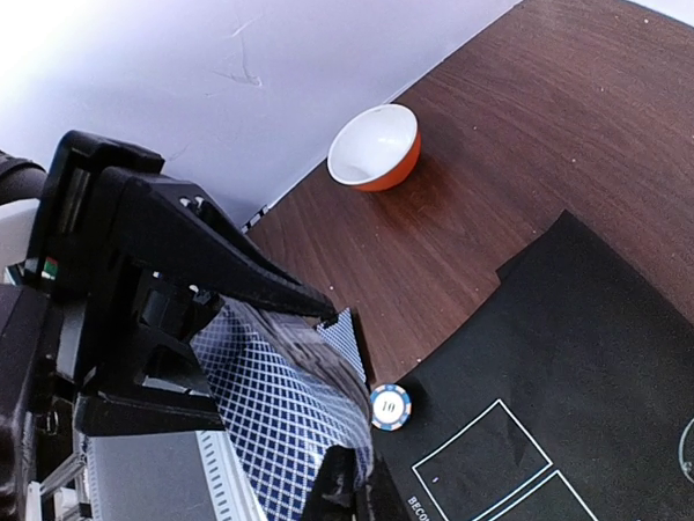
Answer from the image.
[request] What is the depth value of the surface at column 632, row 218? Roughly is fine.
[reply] roughly 0.29 m
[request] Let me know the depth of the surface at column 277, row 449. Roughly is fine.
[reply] roughly 0.10 m
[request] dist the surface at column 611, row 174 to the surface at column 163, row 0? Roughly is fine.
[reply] roughly 0.55 m
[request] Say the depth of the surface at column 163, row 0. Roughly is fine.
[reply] roughly 0.39 m
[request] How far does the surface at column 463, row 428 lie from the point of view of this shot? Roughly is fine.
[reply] roughly 0.30 m
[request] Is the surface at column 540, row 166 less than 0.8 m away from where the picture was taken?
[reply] yes
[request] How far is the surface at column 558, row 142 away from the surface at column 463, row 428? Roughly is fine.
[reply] roughly 0.30 m
